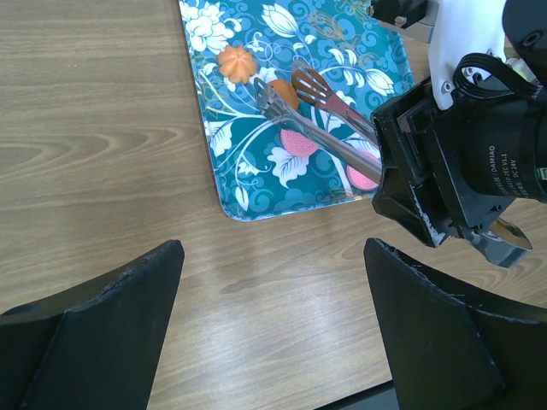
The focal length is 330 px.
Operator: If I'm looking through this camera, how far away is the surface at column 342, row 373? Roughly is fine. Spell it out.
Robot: thirteen inches
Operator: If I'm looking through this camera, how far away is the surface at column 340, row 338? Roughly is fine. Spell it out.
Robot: fourteen inches
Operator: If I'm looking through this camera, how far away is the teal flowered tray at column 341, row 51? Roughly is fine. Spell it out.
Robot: sixteen inches
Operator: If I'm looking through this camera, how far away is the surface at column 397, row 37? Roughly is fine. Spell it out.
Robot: sixteen inches
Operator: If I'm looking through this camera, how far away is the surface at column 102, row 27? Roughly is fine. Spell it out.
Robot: thirteen inches
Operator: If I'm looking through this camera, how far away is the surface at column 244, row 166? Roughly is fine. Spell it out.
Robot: thirteen inches
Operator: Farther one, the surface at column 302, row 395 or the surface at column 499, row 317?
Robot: the surface at column 302, row 395
